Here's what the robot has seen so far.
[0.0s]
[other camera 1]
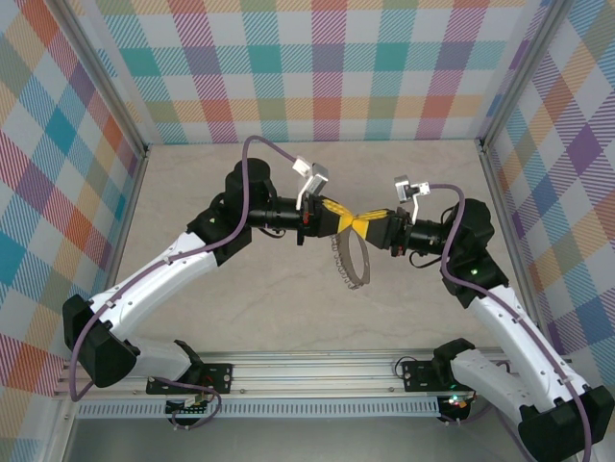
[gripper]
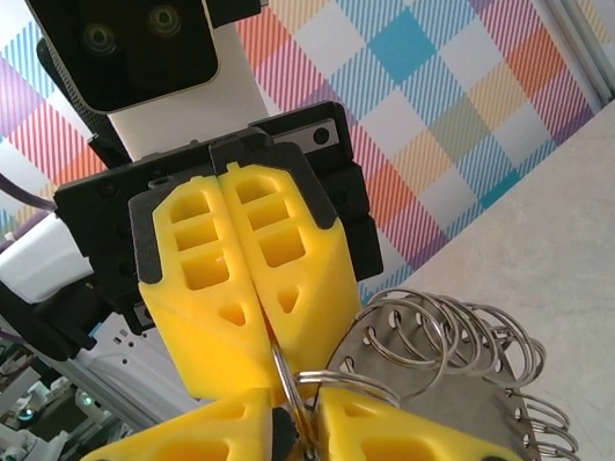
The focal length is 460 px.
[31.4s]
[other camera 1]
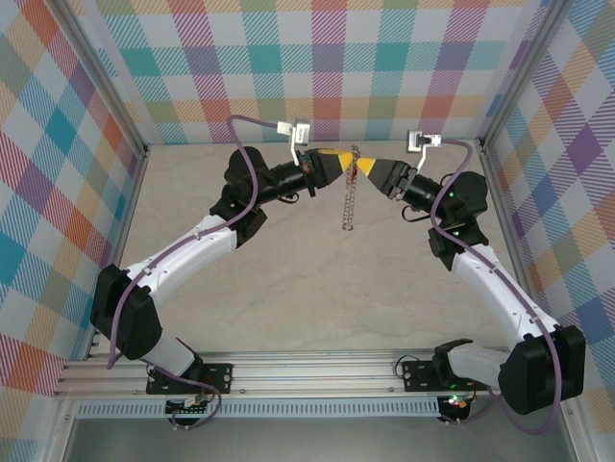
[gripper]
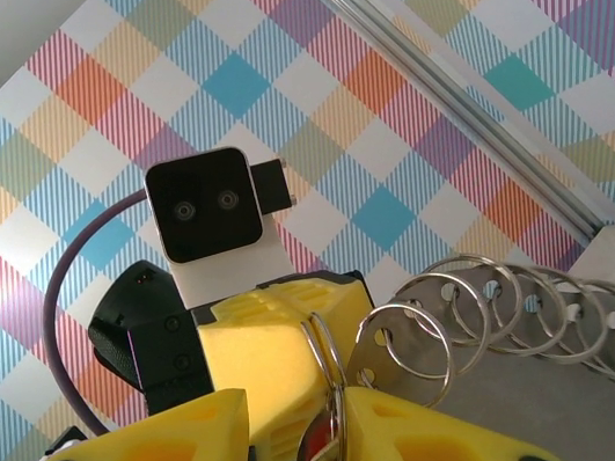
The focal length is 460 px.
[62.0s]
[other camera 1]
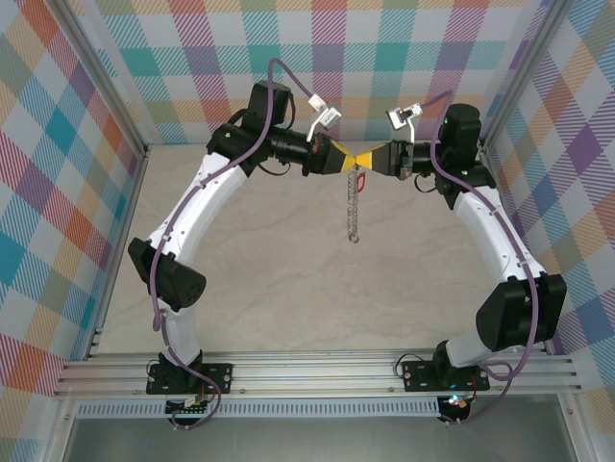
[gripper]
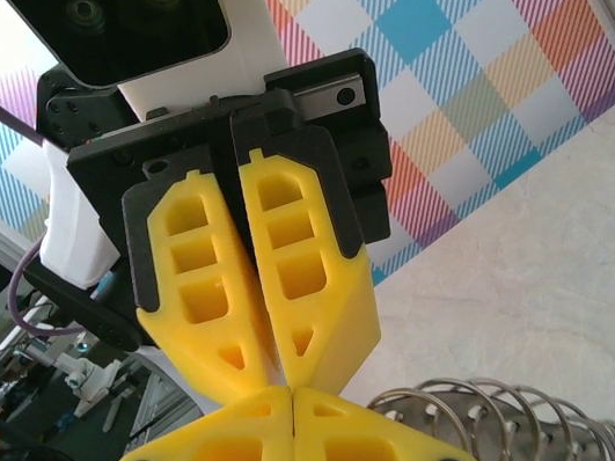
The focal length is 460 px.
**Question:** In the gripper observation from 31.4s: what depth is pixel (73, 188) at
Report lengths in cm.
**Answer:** approx. 74.7 centimetres

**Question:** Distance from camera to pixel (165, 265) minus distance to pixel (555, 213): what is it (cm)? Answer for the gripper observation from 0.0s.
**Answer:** approx. -56.0 centimetres

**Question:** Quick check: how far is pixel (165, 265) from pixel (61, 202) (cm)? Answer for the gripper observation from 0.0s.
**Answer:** approx. 5.7 centimetres

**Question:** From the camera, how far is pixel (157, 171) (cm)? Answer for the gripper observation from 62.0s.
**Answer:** approx. 13.6 centimetres

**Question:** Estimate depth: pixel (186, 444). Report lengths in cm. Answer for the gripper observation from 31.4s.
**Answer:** approx. 6.9 centimetres

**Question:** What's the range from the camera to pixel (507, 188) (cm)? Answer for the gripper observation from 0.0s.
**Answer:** approx. 86.3 centimetres

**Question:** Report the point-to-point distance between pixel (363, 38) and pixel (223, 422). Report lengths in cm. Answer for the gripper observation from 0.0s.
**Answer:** approx. 75.7 centimetres

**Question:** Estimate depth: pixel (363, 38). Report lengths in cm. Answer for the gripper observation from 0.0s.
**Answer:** approx. 74.2 centimetres

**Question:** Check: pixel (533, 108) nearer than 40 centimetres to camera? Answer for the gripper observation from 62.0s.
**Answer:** nope

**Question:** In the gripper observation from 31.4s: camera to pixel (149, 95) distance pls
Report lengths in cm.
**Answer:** approx. 77.2 centimetres

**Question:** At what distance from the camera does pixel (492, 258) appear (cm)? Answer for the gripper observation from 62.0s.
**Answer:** approx. 67.2 centimetres

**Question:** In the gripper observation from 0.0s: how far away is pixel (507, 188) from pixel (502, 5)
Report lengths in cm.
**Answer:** approx. 31.3 centimetres

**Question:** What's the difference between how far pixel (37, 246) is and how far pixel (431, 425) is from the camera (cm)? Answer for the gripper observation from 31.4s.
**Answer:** approx. 66.1 centimetres

